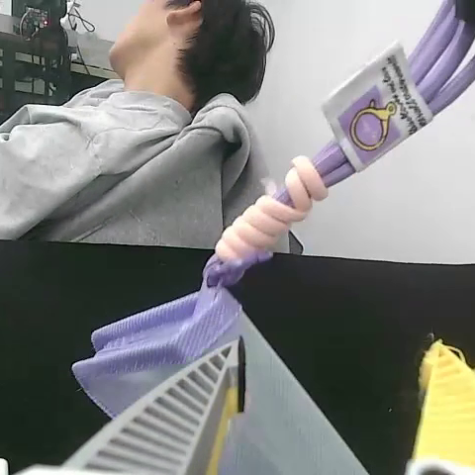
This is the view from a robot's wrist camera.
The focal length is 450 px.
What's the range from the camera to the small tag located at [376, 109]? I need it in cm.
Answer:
17.6 centimetres.
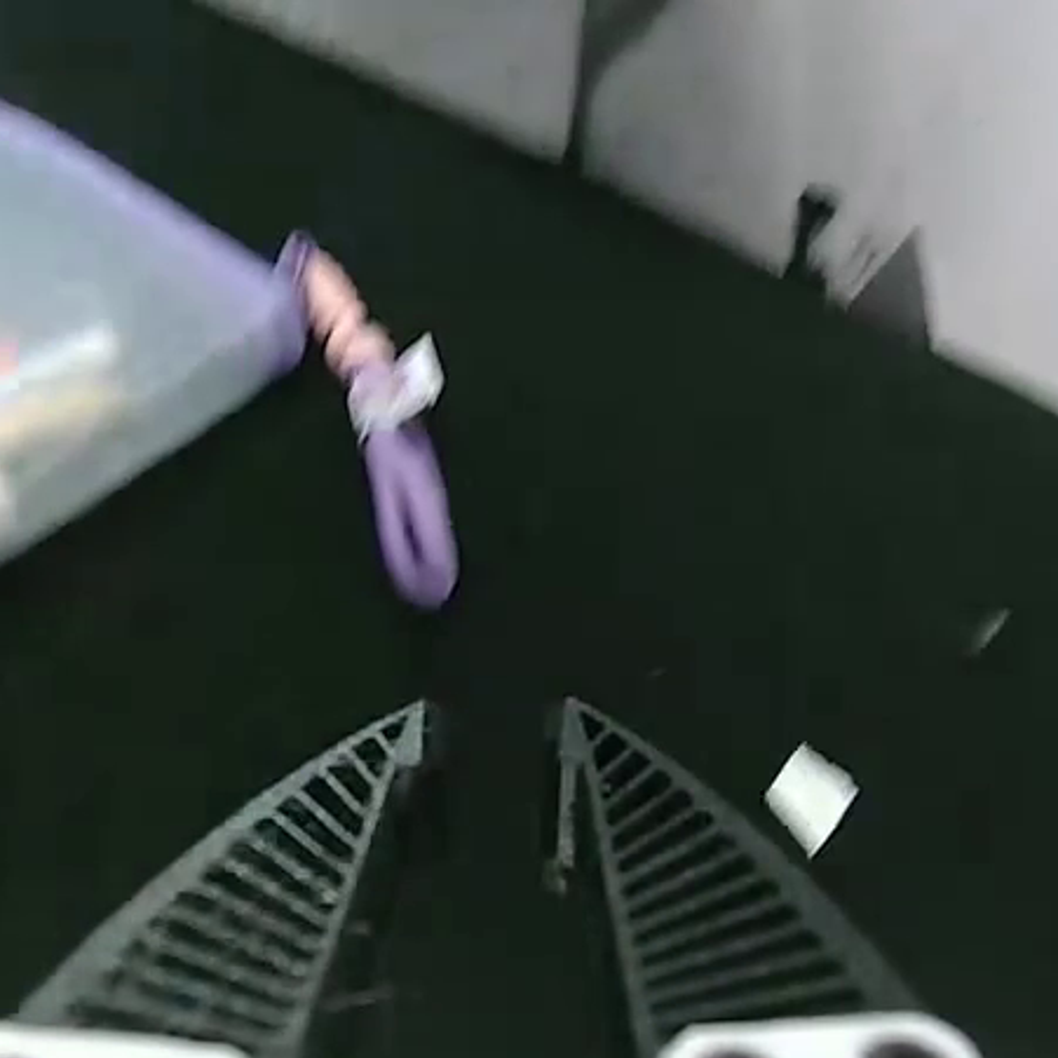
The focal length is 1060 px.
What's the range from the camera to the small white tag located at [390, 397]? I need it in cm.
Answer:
31.1 centimetres.
